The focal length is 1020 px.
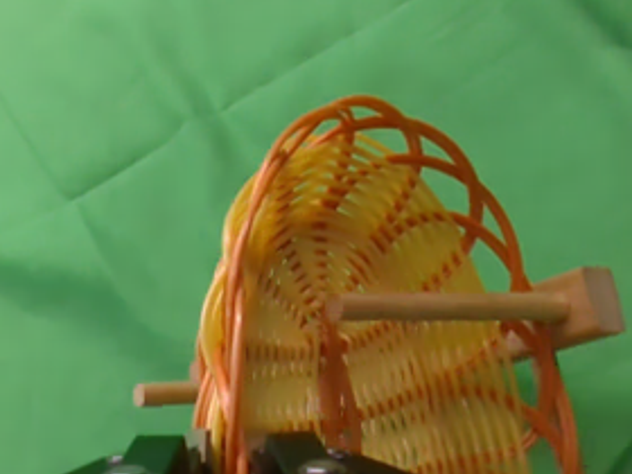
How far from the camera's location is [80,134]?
1.859 feet

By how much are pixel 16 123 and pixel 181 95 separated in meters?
0.124

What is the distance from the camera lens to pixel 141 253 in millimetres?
531

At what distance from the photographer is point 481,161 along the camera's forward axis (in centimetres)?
43.8

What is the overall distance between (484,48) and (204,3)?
164 millimetres

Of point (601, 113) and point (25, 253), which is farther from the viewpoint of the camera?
point (25, 253)

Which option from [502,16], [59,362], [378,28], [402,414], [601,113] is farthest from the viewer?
[59,362]

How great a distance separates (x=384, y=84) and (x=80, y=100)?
0.195 m

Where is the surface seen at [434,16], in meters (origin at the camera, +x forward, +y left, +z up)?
(0.459, -0.053, 0.099)

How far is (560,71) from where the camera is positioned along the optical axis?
1.394 feet

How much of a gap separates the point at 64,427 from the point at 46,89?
194mm

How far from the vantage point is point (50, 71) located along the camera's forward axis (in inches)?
23.06

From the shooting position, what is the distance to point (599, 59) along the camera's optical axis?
41.7 cm

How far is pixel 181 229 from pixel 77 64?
130 mm

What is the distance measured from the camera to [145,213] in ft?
1.752

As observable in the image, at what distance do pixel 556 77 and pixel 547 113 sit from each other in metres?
0.015

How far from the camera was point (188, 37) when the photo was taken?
1.754ft

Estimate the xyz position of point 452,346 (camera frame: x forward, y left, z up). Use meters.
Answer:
(0.260, -0.034, -0.027)

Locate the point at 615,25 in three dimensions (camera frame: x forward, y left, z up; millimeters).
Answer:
(415, -120, 85)

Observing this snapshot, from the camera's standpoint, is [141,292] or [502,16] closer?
[502,16]

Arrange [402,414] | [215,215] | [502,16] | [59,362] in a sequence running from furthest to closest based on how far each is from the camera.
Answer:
[59,362] → [215,215] → [502,16] → [402,414]

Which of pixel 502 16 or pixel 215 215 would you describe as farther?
pixel 215 215

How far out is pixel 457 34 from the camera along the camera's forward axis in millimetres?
452
